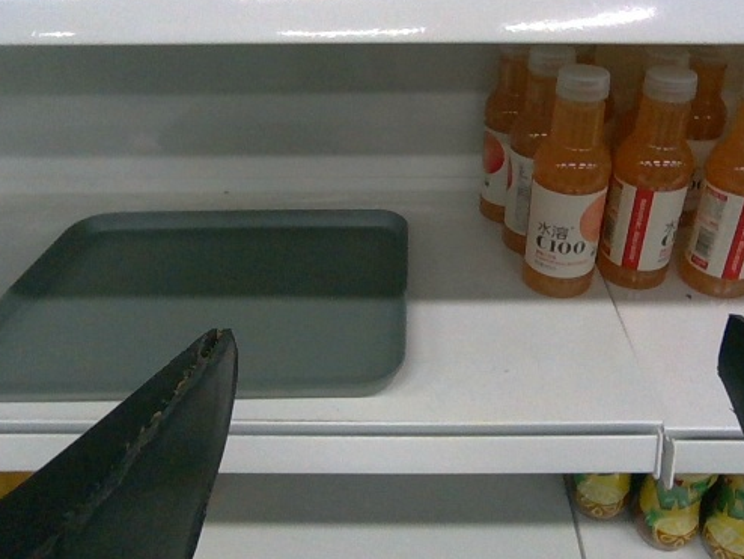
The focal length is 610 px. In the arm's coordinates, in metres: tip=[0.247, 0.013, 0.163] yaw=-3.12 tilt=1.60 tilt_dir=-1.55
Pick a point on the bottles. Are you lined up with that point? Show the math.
Bottles: pixel (652, 190)
Spot straight below the gripper: below the image
Offset right in the image ≈ 0.177 m
Offset up in the image ≈ 0.364 m
Image right, in the arm's axes = (cos(yaw), sin(yaw)) = (cos(-3.12), sin(-3.12)) = (-1.000, -0.022)
Image up, in the arm's axes = (-sin(yaw), cos(yaw)) = (0.022, -1.000)
Move = offset right × image right + offset up × image up = 0.177 × (-1.000, -0.022) + 0.364 × (0.022, -1.000) = (-0.169, -0.368) m
New position = tip + move = (0.247, 0.013) + (-0.169, -0.368) = (0.078, -0.355) m
Distance to move = √((-0.169)² + (-0.368)²) = 0.405 m
Lined up (within 0.02 m)? 0.405 ≥ 0.02, so no
